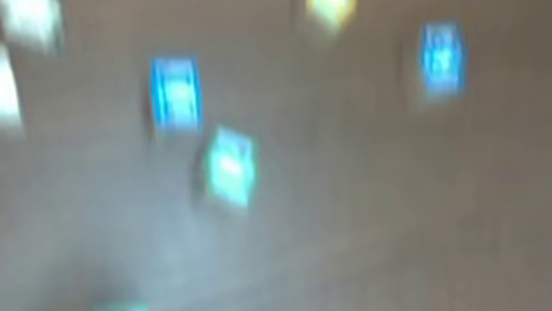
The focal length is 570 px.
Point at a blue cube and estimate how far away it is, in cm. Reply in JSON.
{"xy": [175, 79], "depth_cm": 35.0}
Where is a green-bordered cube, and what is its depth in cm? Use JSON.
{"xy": [229, 159], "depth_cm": 34.5}
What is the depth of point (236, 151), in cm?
34.5
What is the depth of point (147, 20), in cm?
39.6
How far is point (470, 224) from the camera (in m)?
0.391
